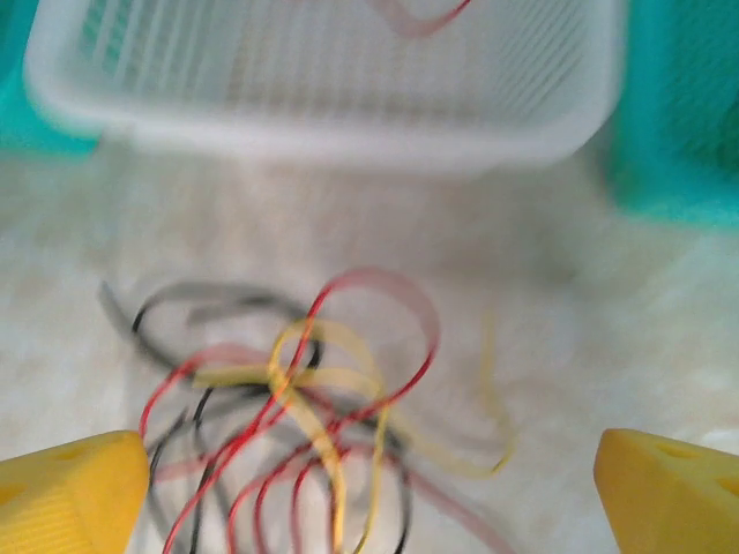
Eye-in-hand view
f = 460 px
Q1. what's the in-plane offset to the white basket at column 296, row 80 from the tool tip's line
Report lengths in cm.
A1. Left: 4.9 cm / up: 6.2 cm

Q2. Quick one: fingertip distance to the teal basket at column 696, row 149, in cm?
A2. Roughly 29.7 cm

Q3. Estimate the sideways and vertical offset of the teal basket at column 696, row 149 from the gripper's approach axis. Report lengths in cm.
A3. Right: 20.3 cm / up: 2.5 cm

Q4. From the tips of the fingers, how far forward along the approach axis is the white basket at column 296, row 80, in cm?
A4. Roughly 26.7 cm

